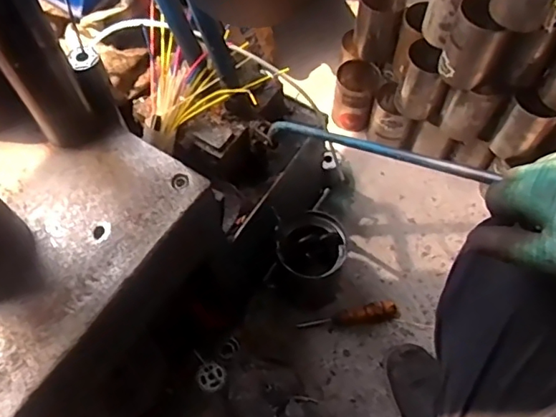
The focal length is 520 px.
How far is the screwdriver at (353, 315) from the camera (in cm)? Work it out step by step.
Edges: (296, 325), (397, 308)
True size across the line of sight: about 18.8 cm
Size in the image = sqrt((397 - 296)^2 + (325 - 308)^2) = 102 px
Depth = focal length * true size / size in the image = 520 * 18.8 / 102 = 95.8 cm
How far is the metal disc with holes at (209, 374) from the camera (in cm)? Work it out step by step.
Edges: (211, 361), (211, 392)
True size across the line of sight: about 5.5 cm
Size in the image = 392 - 361 = 31 px
Depth = focal length * true size / size in the image = 520 * 5.5 / 31 = 92.3 cm
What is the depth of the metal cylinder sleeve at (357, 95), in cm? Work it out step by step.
Edges: (365, 60), (341, 128)
True size across the line of sight: about 15.6 cm
Size in the image = sqrt((365 - 341)^2 + (128 - 60)^2) = 72 px
Depth = focal length * true size / size in the image = 520 * 15.6 / 72 = 112.7 cm
